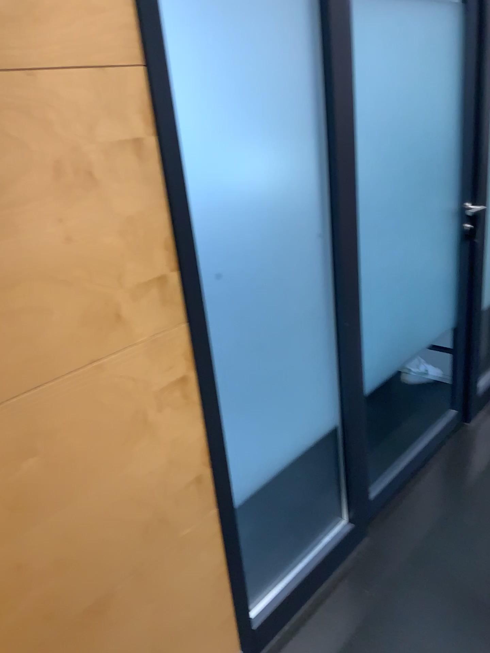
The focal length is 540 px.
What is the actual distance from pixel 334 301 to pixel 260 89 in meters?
0.63

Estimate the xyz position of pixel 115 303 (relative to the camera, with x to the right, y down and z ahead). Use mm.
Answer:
(-244, -30, 1024)

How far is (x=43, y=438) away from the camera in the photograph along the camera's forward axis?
96cm

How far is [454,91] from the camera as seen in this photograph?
77.8 inches

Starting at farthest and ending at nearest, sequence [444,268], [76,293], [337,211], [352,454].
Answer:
[444,268]
[352,454]
[337,211]
[76,293]

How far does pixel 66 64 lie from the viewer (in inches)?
34.5

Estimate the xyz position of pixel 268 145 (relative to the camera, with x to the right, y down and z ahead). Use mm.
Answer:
(57, -409, 1275)

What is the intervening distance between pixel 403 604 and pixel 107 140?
1.60 metres

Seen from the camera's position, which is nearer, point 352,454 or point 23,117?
point 23,117

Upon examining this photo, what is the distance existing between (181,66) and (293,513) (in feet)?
5.53

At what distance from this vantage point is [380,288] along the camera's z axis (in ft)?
5.92

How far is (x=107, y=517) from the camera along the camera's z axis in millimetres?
1093

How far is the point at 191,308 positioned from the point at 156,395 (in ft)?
0.64

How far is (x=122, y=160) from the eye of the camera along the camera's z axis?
3.23ft

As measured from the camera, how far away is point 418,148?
6.08 ft

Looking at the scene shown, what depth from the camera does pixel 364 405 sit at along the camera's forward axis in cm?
186

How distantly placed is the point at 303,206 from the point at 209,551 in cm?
91

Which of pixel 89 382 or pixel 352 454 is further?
pixel 352 454

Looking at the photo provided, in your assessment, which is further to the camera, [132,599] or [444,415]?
[444,415]

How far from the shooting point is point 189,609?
1323mm

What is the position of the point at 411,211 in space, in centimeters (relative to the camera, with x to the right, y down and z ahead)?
(58, -38, 189)

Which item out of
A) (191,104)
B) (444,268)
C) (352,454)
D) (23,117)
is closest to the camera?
(23,117)

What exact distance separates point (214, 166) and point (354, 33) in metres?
0.64
